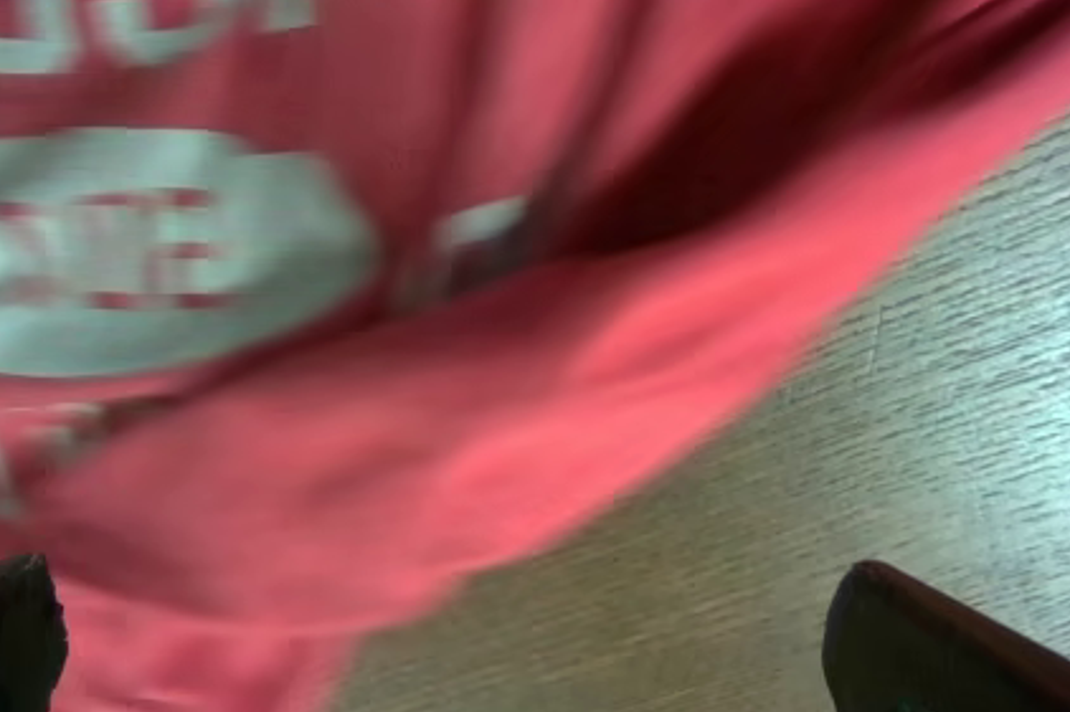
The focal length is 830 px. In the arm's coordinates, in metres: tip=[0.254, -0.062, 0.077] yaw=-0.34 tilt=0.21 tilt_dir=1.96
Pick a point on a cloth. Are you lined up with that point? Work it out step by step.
Cloth: at (262, 196)
Spot straight below the gripper: (501, 360)
Error right in the picture ≈ -0.054 m
Error up in the picture ≈ 0.032 m
Picture right, in the arm's axes = (cos(yaw), sin(yaw)) = (cos(-0.34), sin(-0.34)) = (0.943, -0.333)
Picture up, in the arm's axes = (-sin(yaw), cos(yaw)) = (0.333, 0.943)
Move = error right × picture right + error up × picture up = -0.054 × (0.943, -0.333) + 0.032 × (0.333, 0.943) = (-0.040, 0.048) m
Target = tip + move = (0.254, -0.062) + (-0.040, 0.048) = (0.214, -0.014) m
Length of the move = √((-0.040)² + 0.048²) = 0.062 m
Lined up (within 0.02 m)? 0.062 ≥ 0.02, so no
